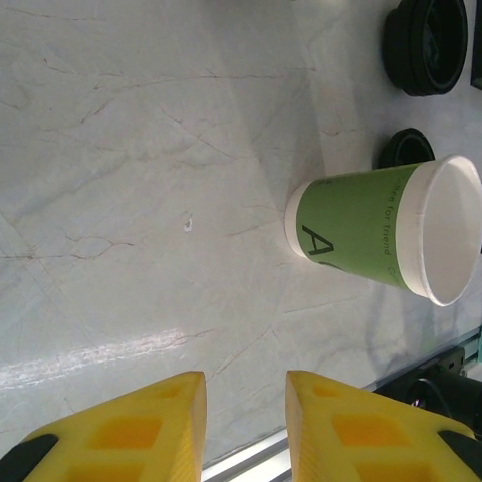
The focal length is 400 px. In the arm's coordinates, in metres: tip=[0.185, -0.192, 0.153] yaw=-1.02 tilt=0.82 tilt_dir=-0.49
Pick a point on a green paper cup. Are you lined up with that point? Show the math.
Green paper cup: pixel (403, 226)
Spot straight below the gripper: (56, 299)
Gap right in the image ≈ 0.148 m
Gap up in the image ≈ 0.033 m
Image right, in the arm's axes = (cos(yaw), sin(yaw)) = (cos(-1.02), sin(-1.02)) = (0.523, -0.852)
Image up, in the arm's axes = (-sin(yaw), cos(yaw)) = (0.852, 0.523)
Move = gap right × image right + gap up × image up = 0.148 × (0.523, -0.852) + 0.033 × (0.852, 0.523) = (0.106, -0.109) m
New position = tip + move = (0.185, -0.192) + (0.106, -0.109) = (0.291, -0.301) m
Length of the move = √(0.106² + (-0.109)²) = 0.152 m
Lined up (within 0.02 m)? 0.152 ≥ 0.02, so no
